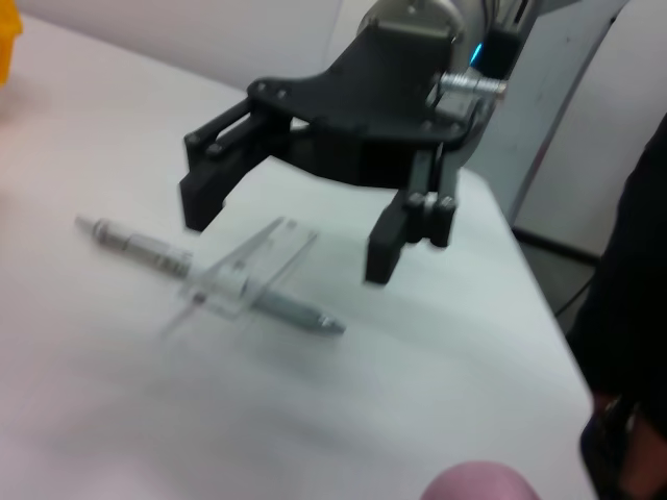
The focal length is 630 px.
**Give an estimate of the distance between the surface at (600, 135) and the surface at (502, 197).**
The distance is about 65.2 centimeters.

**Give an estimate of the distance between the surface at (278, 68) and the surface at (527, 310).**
The distance is about 43.1 centimeters.

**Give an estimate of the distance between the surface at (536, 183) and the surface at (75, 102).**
The distance is about 235.0 centimeters.

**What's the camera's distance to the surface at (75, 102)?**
The surface at (75, 102) sits about 50.5 centimeters away.

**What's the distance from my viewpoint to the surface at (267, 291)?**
It's roughly 33.4 centimeters from the lens.

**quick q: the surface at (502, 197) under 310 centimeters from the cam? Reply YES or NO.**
YES.

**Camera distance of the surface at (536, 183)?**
Somewhere near 260.0 centimeters.

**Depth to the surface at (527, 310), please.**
It's about 43.5 centimeters away.

